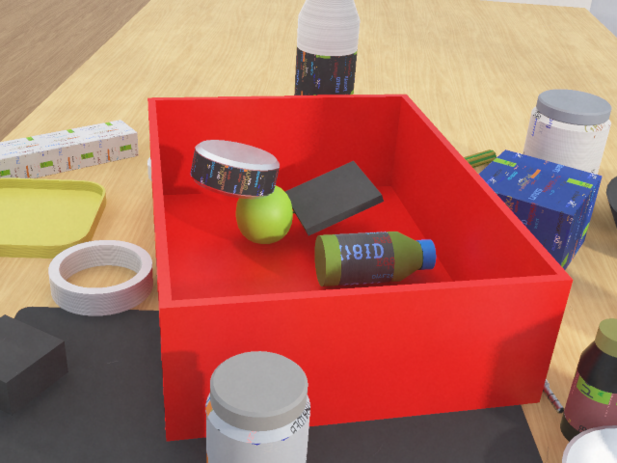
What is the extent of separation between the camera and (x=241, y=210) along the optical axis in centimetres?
78.1

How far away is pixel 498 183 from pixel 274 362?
401 mm

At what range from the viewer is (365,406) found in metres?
0.585

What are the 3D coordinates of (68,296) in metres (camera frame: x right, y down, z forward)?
(-0.215, 0.058, 0.683)

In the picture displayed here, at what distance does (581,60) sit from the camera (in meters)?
1.502

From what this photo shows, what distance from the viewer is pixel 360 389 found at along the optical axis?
1.885ft

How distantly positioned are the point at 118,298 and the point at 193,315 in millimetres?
200

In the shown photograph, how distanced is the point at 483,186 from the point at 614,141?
543 mm

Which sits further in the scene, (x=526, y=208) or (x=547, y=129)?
(x=547, y=129)

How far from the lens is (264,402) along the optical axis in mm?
448

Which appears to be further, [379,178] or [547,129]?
[379,178]

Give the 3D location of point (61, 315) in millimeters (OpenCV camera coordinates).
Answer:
(-223, 76, 686)

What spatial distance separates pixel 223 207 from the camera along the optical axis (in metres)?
0.875

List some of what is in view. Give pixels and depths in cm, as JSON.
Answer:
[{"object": "tile", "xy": [333, 198], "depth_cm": 79.4}]

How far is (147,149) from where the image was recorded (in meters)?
1.014

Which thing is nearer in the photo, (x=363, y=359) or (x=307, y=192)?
(x=363, y=359)

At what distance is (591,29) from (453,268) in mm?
1186

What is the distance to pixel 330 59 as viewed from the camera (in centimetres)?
92.1
